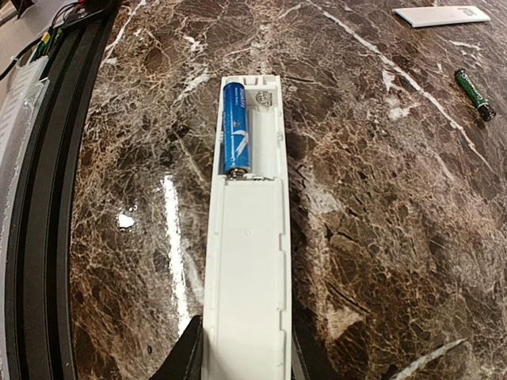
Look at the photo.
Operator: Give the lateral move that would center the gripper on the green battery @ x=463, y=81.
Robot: 0.15 metres right
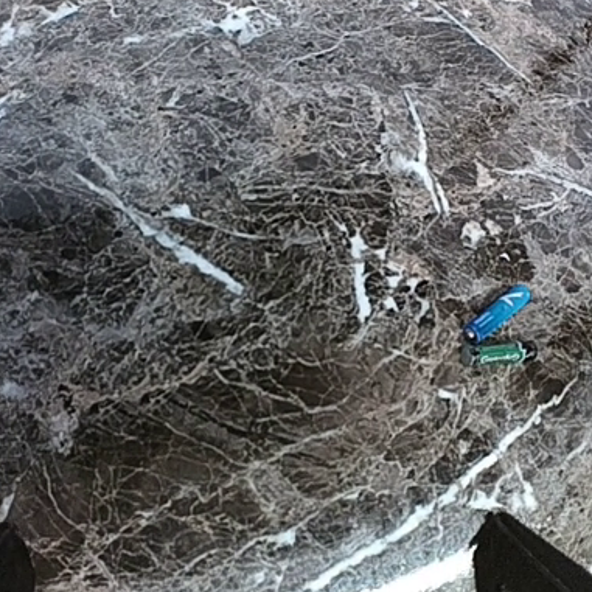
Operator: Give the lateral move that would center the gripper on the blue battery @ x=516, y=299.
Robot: 0.13 metres right
